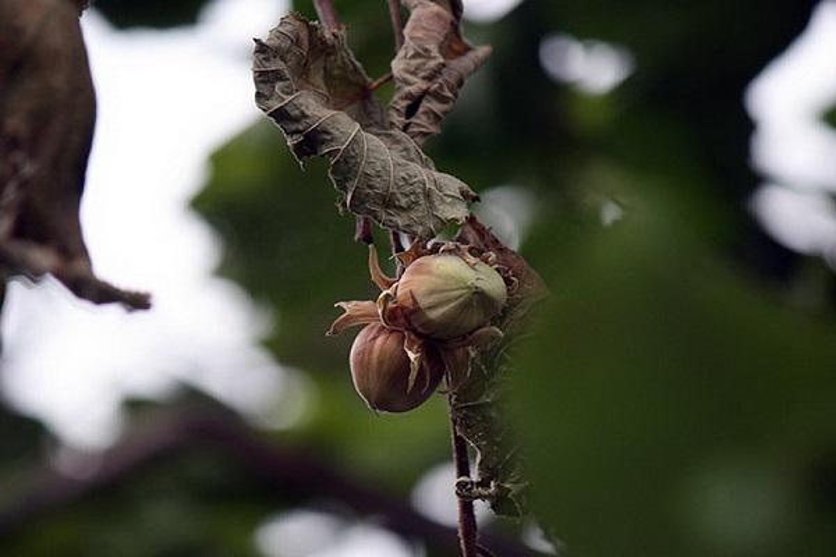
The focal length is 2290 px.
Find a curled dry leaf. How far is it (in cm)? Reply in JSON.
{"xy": [491, 385], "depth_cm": 36.8}
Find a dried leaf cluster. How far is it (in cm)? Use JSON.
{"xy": [351, 131], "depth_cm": 38.1}
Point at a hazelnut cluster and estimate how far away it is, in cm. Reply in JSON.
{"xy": [422, 323], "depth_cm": 36.8}
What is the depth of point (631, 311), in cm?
24.5
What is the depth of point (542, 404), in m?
0.249
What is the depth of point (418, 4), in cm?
41.2
